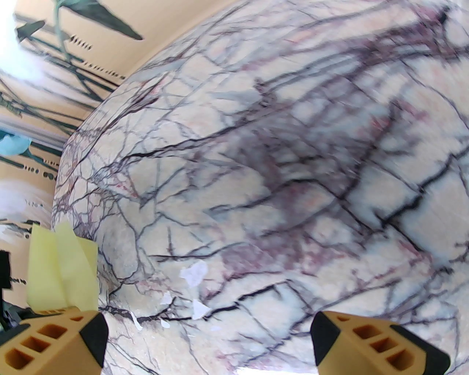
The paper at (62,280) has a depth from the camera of twenty-three centimetres.
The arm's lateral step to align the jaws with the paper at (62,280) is seventeen centimetres left.
